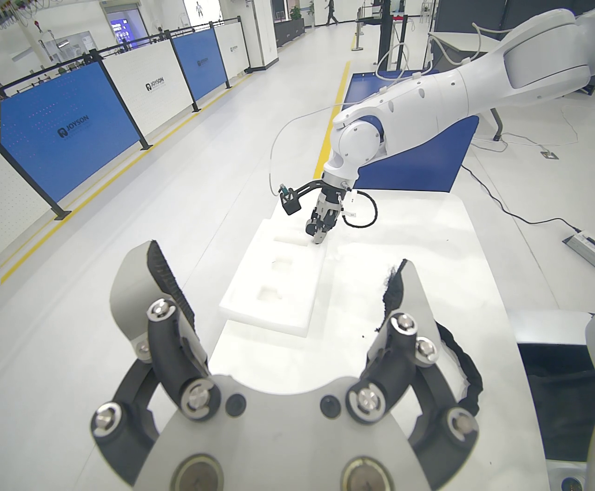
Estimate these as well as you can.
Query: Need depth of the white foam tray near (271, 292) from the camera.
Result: That's 52.5 cm.
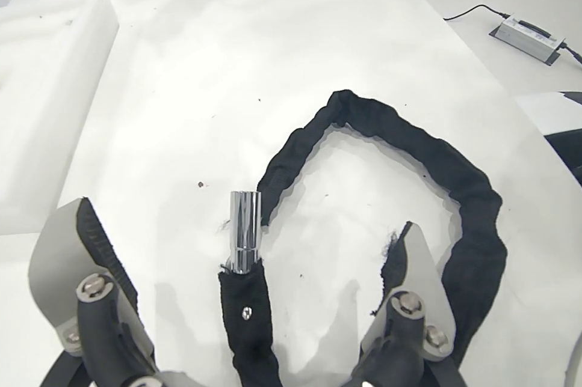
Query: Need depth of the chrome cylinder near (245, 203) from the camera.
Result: That's 16.8 cm.
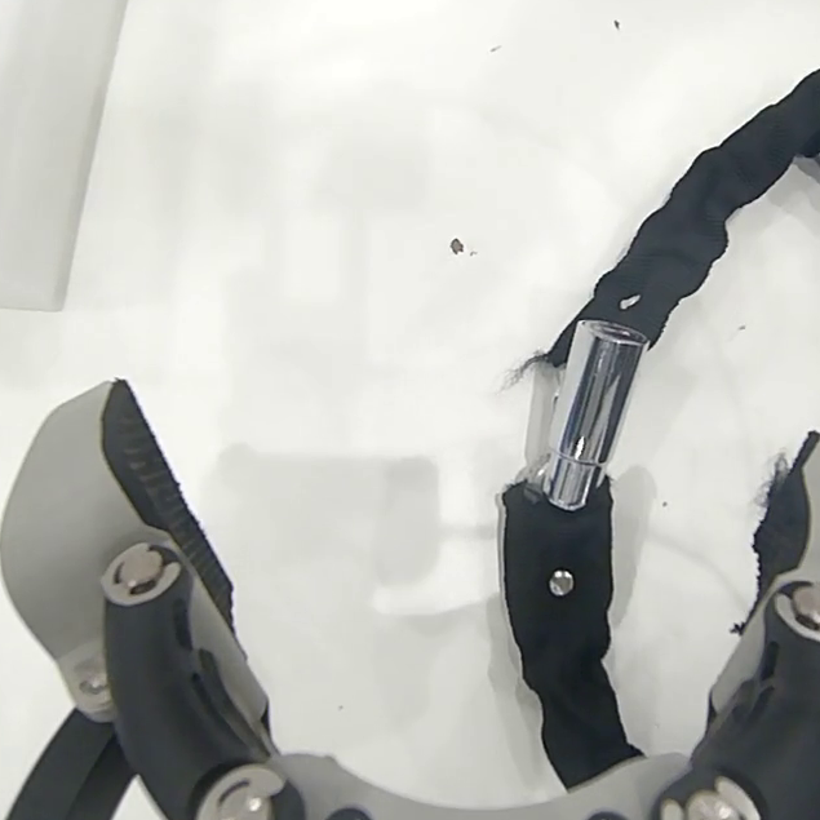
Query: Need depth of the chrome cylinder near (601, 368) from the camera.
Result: That's 15.5 cm.
